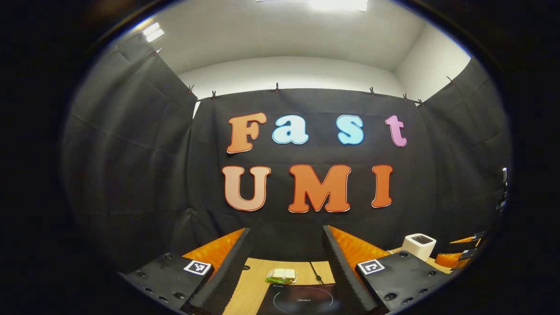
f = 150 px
camera to the point at column 382, row 127 longer than camera to the point at column 388, row 193?
Answer: yes
Quick one: depth of the point at column 394, row 190?
Answer: Depth: 71 cm.
What distance separates the point at column 311, row 243 from the camera?
Answer: Its depth is about 75 cm.
Compare the point at column 263, row 159 with the point at column 350, row 194: which one is closer to the camera?
Answer: The point at column 350, row 194 is nearer.
In this picture, how far from the camera is the point at column 336, row 203?
Answer: About 78 cm from the camera.
